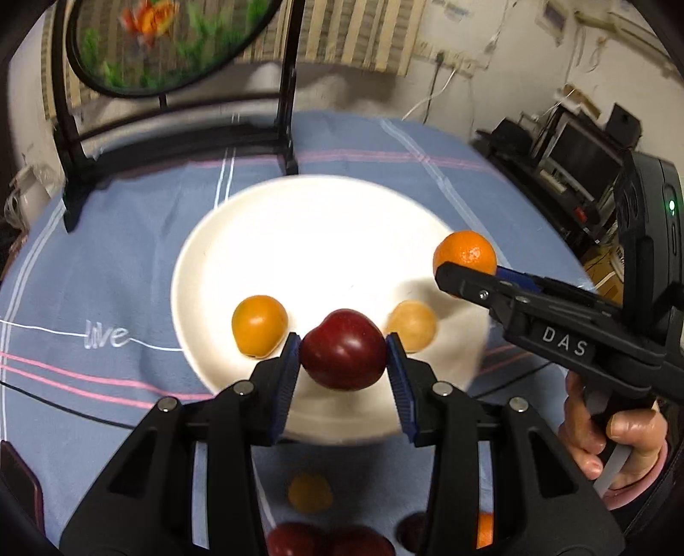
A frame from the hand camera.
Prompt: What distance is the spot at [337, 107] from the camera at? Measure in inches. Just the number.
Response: 35.5

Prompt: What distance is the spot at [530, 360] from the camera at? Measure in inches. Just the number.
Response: 7.8

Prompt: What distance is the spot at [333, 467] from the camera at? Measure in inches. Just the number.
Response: 5.3

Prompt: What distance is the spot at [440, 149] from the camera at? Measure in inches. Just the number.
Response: 17.7

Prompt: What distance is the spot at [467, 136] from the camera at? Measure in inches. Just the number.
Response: 43.3

